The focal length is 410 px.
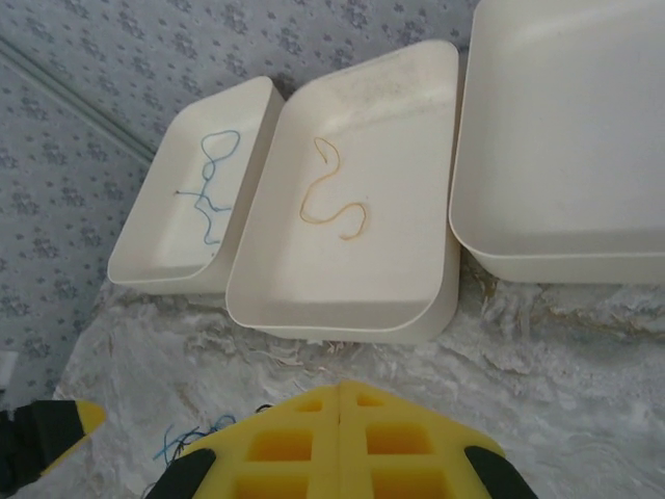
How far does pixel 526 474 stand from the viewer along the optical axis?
31.2 cm

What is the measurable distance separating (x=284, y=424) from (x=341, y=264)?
0.422 meters

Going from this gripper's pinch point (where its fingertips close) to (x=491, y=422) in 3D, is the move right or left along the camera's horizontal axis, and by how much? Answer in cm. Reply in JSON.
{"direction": "right", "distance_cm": 13.2}

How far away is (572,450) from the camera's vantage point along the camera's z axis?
0.998 ft

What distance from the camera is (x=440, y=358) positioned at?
0.386 metres

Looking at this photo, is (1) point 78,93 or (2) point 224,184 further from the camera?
(1) point 78,93

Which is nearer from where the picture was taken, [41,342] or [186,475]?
[186,475]

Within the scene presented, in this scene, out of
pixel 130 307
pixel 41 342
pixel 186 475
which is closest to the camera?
pixel 186 475

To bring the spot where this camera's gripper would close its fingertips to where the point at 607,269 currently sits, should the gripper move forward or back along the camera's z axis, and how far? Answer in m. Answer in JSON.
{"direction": "forward", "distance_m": 0.210}

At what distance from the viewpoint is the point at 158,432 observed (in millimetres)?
529

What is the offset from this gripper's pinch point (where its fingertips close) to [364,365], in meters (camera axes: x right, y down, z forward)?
(0.031, 0.085, 0.330)

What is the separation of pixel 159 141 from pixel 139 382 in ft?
1.842

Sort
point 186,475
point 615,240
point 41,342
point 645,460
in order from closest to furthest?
point 186,475 → point 645,460 → point 615,240 → point 41,342

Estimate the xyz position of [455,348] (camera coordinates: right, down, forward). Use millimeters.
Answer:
(115, 93, 383)

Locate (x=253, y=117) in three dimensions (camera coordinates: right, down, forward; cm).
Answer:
(-14.7, -23.9, 73.4)

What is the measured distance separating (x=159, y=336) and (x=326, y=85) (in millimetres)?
448

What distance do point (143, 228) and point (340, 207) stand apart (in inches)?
14.45

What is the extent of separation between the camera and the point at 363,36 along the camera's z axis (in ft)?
1.949

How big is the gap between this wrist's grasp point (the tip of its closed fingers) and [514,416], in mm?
300

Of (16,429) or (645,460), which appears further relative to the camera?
(16,429)

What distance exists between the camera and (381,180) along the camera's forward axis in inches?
20.55

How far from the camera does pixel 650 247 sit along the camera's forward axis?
13.15 inches

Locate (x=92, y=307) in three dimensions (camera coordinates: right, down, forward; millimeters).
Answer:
(-455, 108, 759)

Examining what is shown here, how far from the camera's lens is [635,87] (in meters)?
0.403

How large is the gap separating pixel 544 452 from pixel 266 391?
29.1cm

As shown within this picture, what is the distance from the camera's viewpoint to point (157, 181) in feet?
2.353

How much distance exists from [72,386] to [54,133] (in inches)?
19.09
